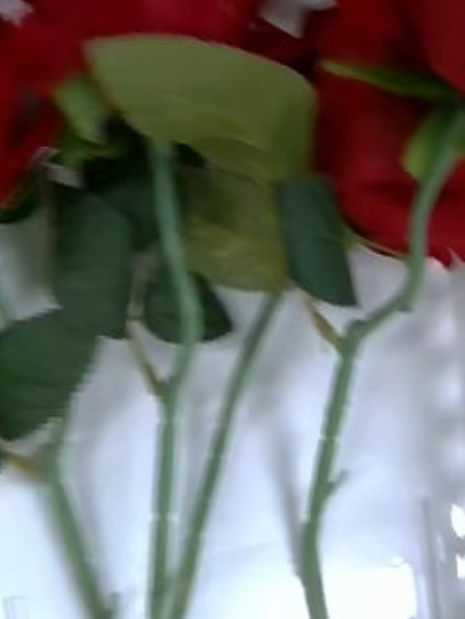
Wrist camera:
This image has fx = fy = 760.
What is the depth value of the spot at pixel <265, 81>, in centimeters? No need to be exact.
18 cm
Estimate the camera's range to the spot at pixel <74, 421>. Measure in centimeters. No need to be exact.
26 cm
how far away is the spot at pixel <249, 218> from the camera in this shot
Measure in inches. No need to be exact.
9 in
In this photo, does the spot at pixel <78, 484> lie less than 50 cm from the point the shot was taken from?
yes
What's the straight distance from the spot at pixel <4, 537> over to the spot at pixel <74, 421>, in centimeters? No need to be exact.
4 cm
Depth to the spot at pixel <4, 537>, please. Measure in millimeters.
253 mm
